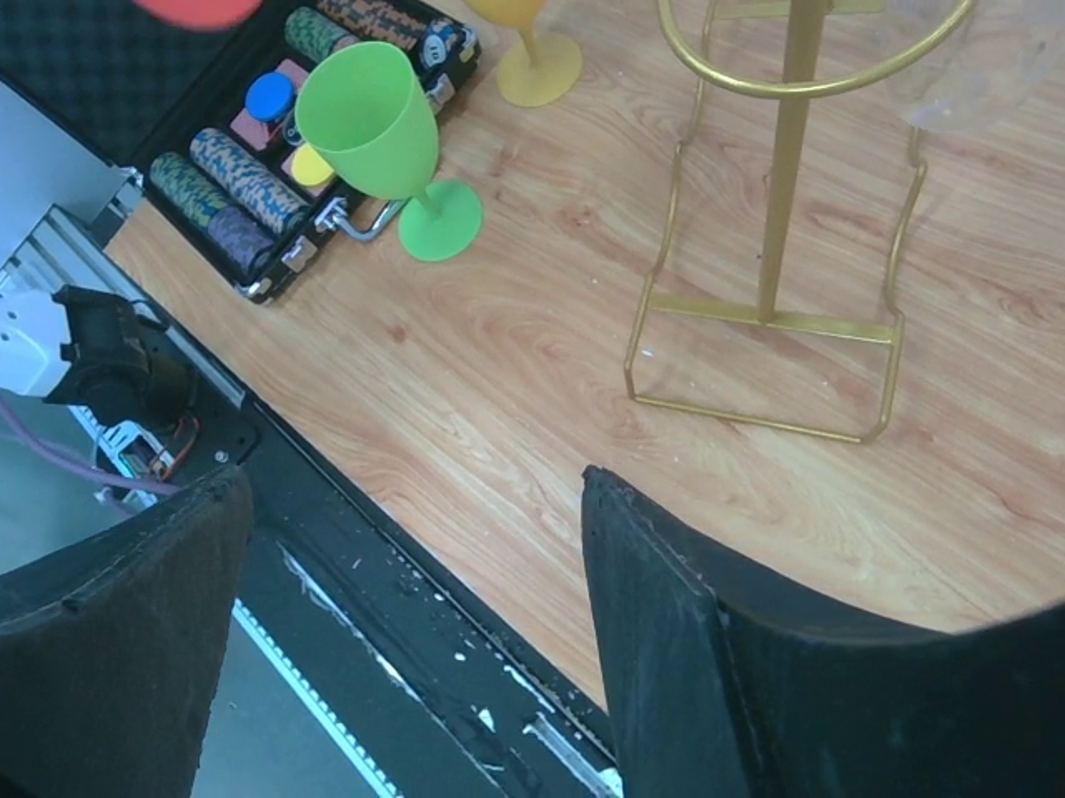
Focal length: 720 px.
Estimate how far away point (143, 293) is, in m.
0.702
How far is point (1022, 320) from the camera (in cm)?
43.5
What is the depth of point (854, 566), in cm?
43.1
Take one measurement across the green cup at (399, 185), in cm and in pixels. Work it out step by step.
True size ≈ 18.2 cm
Edges: (333, 53), (437, 260)
Apparent size = √((437 − 333)² + (260 − 53)²) = 232 px
